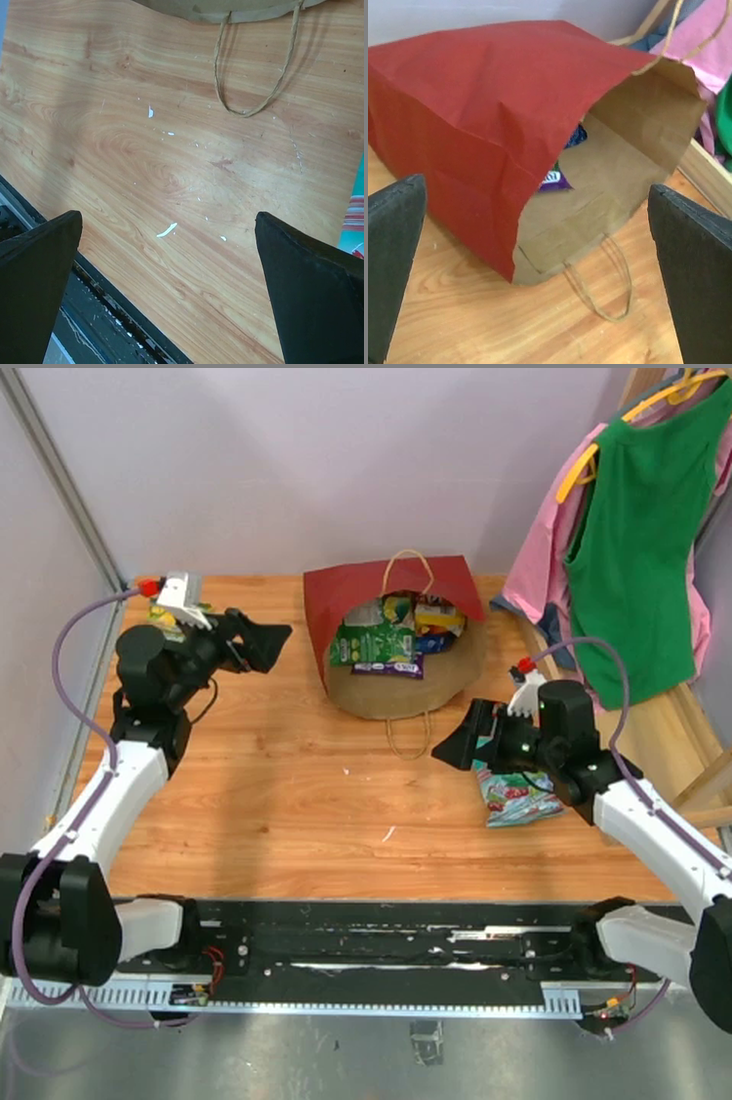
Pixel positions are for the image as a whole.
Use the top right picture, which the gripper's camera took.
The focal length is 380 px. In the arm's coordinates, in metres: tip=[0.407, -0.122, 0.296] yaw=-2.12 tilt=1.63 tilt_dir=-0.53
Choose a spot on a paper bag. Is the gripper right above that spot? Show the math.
Paper bag: at (473, 107)
Spot straight below the gripper: (427, 358)
Error right in the picture ~ -0.020 m (as if seen from straight overhead; perspective puts the point's pixel right of the landing spot)
Error up in the picture ~ 0.147 m
Picture right, in the arm's axes = (cos(yaw), sin(yaw)) = (cos(-2.12), sin(-2.12)) = (-0.522, -0.853)
Picture up, in the arm's axes = (-sin(yaw), cos(yaw)) = (0.853, -0.522)
Move = error right * picture right + error up * picture up = -0.020 * (-0.522, -0.853) + 0.147 * (0.853, -0.522) = (0.136, -0.060) m
Target = tip + move = (0.407, -0.122) + (0.136, -0.060) = (0.543, -0.182) m
Distance to move = sqrt(0.136**2 + (-0.060)**2) = 0.149 m
Lined up (within 0.02 m)? 0.149 >= 0.02, so no
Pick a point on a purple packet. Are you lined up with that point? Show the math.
Purple packet: at (555, 181)
Spot straight below the gripper: (427, 358)
Error right in the picture ~ 0.121 m
Error up in the picture ~ 0.222 m
Picture right, in the arm's axes = (cos(yaw), sin(yaw)) = (cos(-2.12), sin(-2.12)) = (-0.522, -0.853)
Picture up, in the arm's axes = (-sin(yaw), cos(yaw)) = (0.853, -0.522)
Move = error right * picture right + error up * picture up = 0.121 * (-0.522, -0.853) + 0.222 * (0.853, -0.522) = (0.126, -0.219) m
Target = tip + move = (0.407, -0.122) + (0.126, -0.219) = (0.533, -0.341) m
Distance to move = sqrt(0.126**2 + (-0.219)**2) = 0.253 m
Lined up (within 0.02 m)? 0.253 >= 0.02, so no
